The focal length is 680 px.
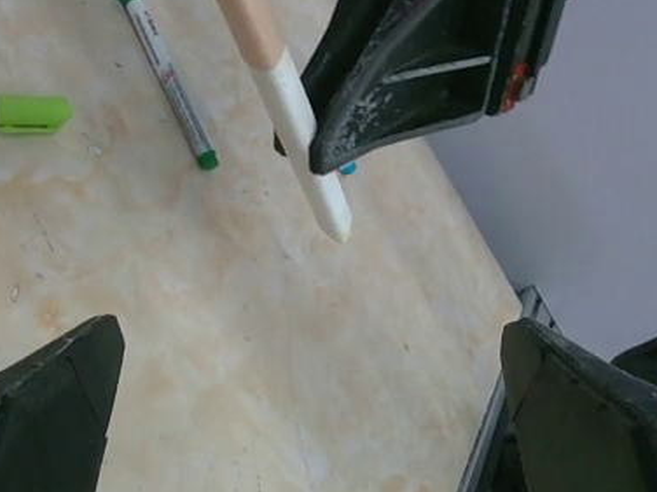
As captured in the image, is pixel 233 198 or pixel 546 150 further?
pixel 546 150

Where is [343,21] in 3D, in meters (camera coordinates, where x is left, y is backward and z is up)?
(-0.005, -0.225, 0.074)

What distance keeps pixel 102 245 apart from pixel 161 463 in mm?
89

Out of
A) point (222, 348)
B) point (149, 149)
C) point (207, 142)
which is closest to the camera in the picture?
point (222, 348)

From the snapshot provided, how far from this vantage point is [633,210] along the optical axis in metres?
0.702

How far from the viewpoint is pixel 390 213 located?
1.754 ft

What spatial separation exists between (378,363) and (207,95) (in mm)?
188

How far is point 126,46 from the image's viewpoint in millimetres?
348

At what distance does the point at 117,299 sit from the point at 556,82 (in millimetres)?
558

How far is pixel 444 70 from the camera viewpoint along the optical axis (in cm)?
23.9

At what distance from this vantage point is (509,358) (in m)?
0.142

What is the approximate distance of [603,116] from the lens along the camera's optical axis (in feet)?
2.248

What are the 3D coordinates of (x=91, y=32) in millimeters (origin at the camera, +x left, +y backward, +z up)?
(116, -330, 105)

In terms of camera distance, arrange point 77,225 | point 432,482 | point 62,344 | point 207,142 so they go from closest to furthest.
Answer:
point 62,344 < point 77,225 < point 207,142 < point 432,482

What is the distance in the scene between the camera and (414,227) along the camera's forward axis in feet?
1.850

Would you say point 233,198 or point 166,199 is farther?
point 233,198

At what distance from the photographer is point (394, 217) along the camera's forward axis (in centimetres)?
53.4

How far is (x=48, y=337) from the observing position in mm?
233

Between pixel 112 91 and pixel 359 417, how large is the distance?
8.26 inches

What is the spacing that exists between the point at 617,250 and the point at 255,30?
24.90 inches

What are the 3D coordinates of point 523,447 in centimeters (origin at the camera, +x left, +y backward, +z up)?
(-3.8, -13.3, -3.9)

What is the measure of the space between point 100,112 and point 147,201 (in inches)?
1.83

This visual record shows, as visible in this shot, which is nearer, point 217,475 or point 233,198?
point 217,475
